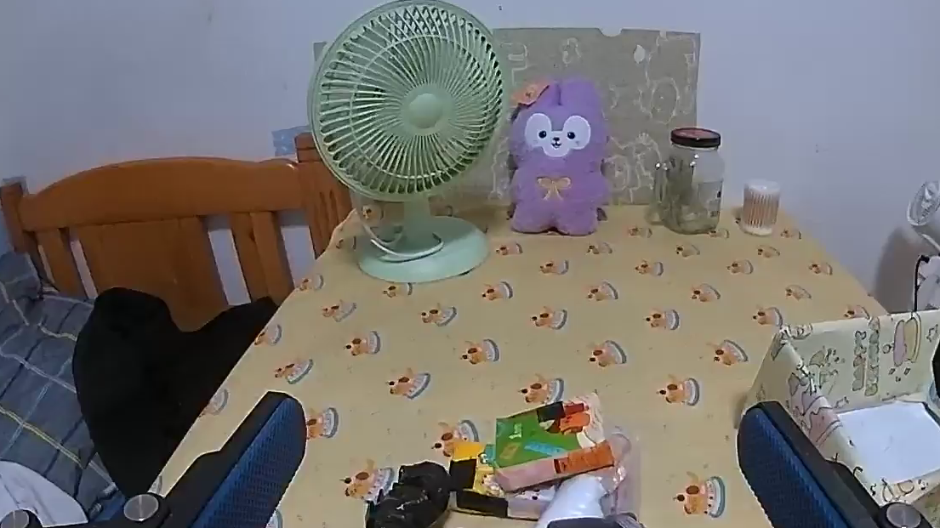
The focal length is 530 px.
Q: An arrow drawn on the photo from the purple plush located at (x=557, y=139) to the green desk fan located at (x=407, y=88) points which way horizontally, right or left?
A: left
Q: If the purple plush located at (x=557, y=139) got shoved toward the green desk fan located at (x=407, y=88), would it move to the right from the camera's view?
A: no
